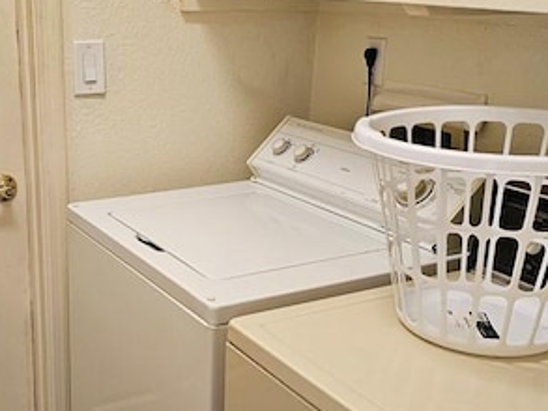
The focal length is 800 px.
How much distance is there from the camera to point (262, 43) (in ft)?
7.08

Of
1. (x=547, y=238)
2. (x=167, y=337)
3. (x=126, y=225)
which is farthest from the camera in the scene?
(x=126, y=225)

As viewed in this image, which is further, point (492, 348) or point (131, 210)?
point (131, 210)

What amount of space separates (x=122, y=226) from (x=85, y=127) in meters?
0.32

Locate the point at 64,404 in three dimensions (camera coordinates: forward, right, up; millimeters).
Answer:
(2063, -561, -536)

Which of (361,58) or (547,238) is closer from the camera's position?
(547,238)

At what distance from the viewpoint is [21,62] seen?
1844 millimetres

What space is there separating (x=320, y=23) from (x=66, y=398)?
1.22m

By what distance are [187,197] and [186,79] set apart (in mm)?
310

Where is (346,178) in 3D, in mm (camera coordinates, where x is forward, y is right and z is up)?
(1850, 159, 59)

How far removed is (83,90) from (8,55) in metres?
0.19

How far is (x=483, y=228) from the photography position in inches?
46.7

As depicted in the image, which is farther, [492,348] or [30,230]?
[30,230]

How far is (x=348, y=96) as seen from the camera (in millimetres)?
2157

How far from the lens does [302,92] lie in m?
2.27

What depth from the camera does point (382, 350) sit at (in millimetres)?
1262

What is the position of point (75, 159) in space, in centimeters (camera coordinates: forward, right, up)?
(192, -49, 11)

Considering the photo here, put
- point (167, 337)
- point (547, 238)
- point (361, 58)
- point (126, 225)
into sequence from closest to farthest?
point (547, 238) < point (167, 337) < point (126, 225) < point (361, 58)

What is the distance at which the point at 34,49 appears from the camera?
5.94 feet

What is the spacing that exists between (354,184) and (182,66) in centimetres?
55

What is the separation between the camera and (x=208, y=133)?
2.12 metres

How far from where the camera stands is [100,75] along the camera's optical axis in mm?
1903

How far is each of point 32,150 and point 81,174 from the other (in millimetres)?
133
